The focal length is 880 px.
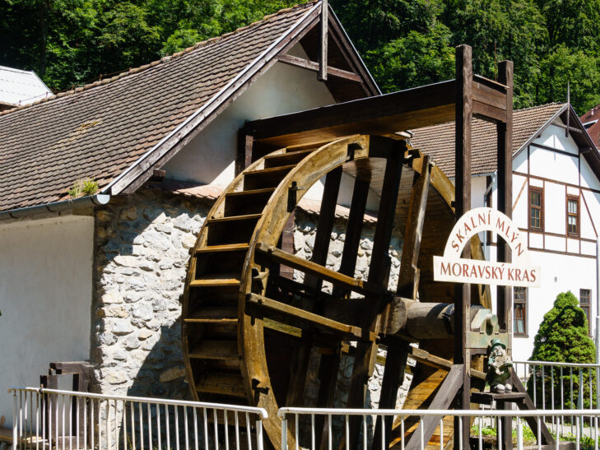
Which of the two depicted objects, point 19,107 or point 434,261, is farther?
point 19,107

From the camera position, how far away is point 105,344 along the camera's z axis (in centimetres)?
828

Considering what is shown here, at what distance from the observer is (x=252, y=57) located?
9.75 m

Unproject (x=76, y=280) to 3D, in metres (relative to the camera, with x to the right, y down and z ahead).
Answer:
(-2.21, 0.55, 8.70)

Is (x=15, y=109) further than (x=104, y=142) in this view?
Yes

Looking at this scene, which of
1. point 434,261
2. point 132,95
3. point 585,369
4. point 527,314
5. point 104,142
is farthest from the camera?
point 527,314

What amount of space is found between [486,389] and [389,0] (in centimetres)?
3173

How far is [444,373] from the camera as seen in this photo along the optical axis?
9908 mm

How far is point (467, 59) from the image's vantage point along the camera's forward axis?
7.67m

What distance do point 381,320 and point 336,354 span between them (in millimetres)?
642

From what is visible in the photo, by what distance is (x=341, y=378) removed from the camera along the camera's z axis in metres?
10.4

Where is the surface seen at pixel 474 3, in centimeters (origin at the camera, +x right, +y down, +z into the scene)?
(795, -1009, 3985)

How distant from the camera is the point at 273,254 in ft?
25.5

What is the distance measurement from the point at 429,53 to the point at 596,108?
727 centimetres

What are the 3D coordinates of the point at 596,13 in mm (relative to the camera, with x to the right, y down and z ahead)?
(15575, -11119, 45897)

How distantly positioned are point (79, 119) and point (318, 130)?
385 centimetres

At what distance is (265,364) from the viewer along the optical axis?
754 cm

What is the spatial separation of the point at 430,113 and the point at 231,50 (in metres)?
3.28

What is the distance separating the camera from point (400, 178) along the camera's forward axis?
9779mm

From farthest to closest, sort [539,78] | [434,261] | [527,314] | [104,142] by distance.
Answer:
[539,78] → [527,314] → [104,142] → [434,261]

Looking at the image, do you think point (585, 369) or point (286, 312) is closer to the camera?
point (286, 312)

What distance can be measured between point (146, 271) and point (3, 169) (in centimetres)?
322

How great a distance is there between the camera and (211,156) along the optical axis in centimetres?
964
